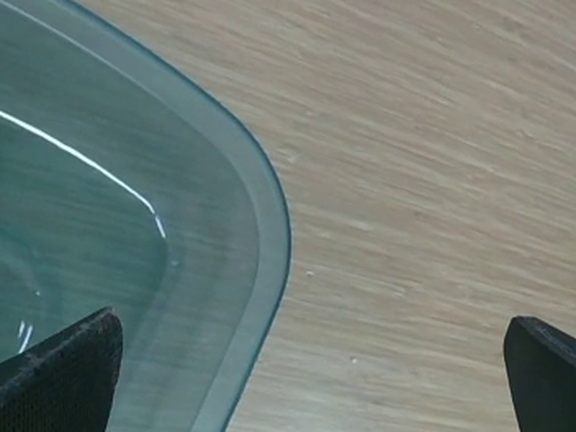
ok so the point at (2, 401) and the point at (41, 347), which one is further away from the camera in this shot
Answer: the point at (41, 347)
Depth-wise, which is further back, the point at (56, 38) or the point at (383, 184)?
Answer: The point at (383, 184).
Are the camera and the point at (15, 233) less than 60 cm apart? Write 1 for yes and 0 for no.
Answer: 1
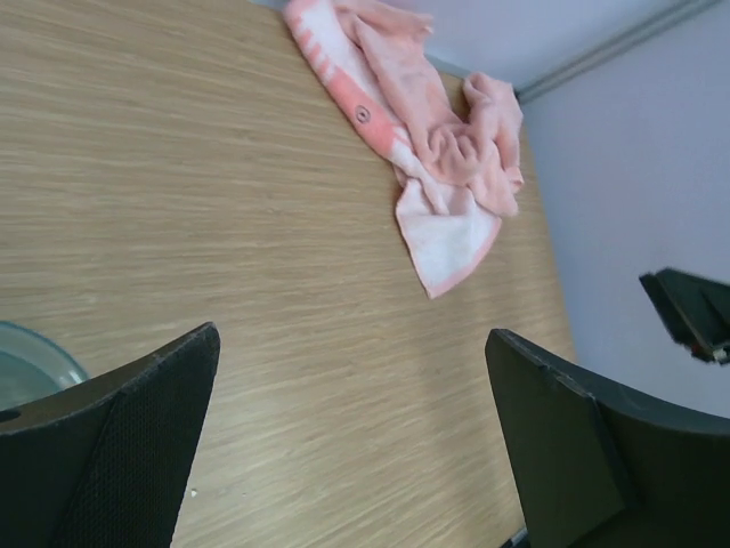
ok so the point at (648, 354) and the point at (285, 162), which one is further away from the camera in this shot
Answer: the point at (648, 354)
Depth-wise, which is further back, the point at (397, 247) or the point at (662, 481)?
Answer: The point at (397, 247).
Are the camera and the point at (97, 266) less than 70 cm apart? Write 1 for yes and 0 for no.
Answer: 1
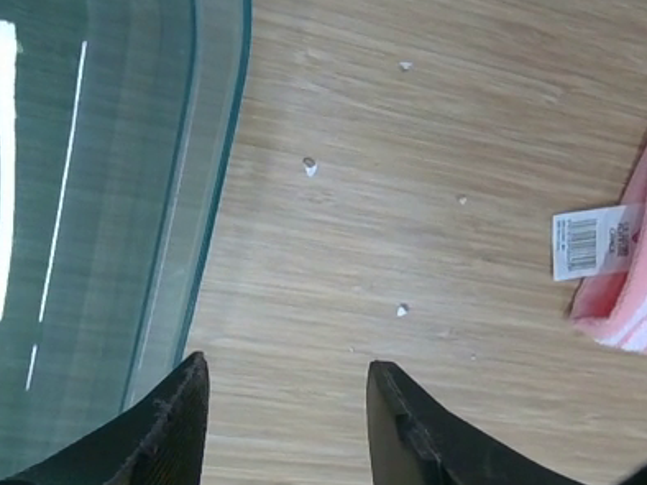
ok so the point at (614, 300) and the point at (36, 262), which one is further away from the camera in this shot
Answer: the point at (614, 300)
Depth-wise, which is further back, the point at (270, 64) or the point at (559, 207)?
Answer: The point at (559, 207).
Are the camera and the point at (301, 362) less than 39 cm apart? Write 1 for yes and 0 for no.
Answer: 1
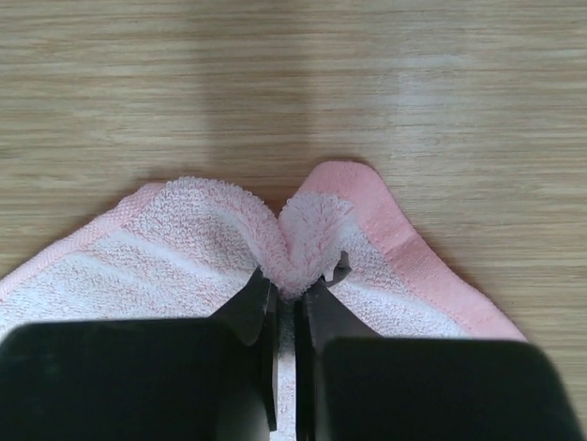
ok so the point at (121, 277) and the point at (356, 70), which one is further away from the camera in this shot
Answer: the point at (121, 277)
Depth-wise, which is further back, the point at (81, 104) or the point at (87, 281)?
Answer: The point at (87, 281).
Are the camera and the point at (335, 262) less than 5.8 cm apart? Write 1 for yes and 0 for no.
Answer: 0
